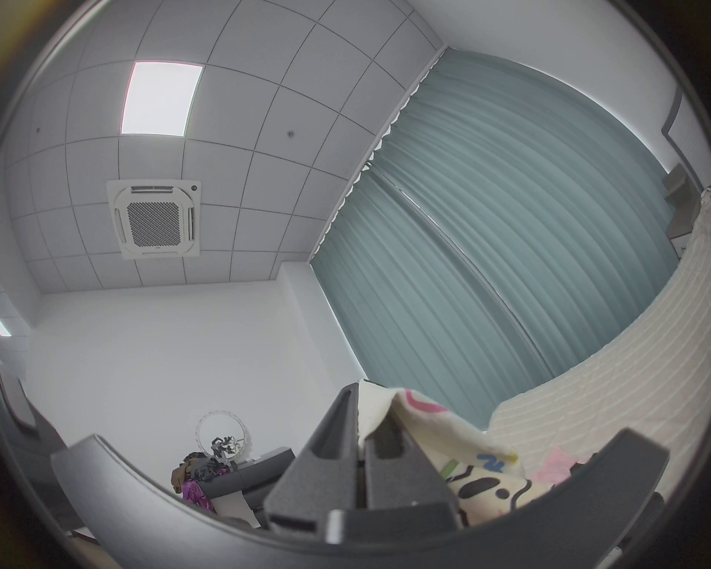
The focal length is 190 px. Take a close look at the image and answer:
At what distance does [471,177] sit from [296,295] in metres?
2.282

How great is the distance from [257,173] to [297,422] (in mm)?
2571

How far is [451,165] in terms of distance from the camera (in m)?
1.329

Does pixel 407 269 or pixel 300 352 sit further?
pixel 300 352

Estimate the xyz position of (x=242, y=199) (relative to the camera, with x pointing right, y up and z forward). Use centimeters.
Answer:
(-114.8, 86.3, 168.0)

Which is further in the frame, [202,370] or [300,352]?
[300,352]

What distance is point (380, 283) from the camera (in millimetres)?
1986

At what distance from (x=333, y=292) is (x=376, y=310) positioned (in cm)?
76.3

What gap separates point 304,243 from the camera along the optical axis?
8.690 ft

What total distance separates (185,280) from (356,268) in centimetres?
225.7

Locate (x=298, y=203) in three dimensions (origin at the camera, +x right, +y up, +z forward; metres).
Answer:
(-0.658, 0.938, 2.067)

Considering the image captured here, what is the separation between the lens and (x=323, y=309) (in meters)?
2.522

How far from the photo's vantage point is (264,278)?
2782 mm

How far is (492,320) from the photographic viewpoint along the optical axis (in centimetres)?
119.6

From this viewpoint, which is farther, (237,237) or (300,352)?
(300,352)

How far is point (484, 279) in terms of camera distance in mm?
1231

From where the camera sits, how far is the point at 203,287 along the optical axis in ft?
7.129

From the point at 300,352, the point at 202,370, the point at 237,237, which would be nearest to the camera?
the point at 202,370

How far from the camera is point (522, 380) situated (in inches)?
40.47

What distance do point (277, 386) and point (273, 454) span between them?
0.778 meters

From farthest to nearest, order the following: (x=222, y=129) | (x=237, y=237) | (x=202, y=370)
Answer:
(x=237, y=237)
(x=202, y=370)
(x=222, y=129)

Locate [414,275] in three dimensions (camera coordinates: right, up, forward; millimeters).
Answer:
(537, 78, 1690)

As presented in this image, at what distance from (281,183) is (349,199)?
0.844 m
